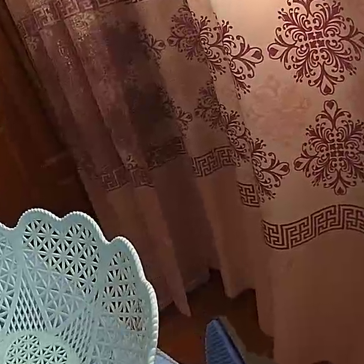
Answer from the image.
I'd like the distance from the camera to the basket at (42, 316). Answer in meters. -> Around 0.214 m.
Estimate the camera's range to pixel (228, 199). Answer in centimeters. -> Around 84.9 cm.
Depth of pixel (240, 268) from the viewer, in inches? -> Around 37.2 in.
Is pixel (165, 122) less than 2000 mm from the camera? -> Yes.
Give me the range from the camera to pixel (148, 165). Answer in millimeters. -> Around 818 mm.
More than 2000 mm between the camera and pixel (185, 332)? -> No.
